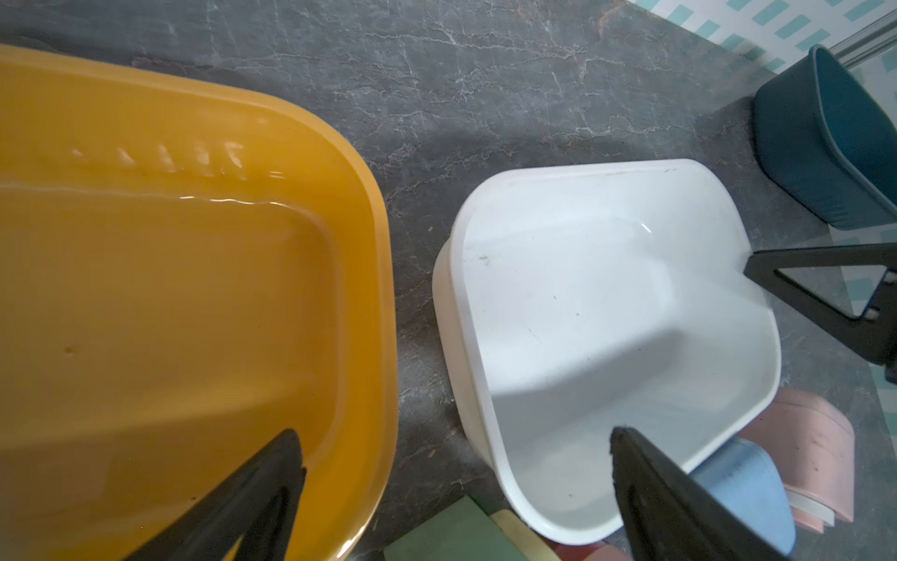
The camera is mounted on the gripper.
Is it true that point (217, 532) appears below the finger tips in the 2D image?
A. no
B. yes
B. yes
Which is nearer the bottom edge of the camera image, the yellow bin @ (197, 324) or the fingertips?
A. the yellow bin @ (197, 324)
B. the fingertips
B. the fingertips
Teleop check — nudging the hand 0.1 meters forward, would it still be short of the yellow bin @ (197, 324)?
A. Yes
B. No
B. No
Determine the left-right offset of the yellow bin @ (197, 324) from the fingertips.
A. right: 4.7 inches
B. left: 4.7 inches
B. left: 4.7 inches
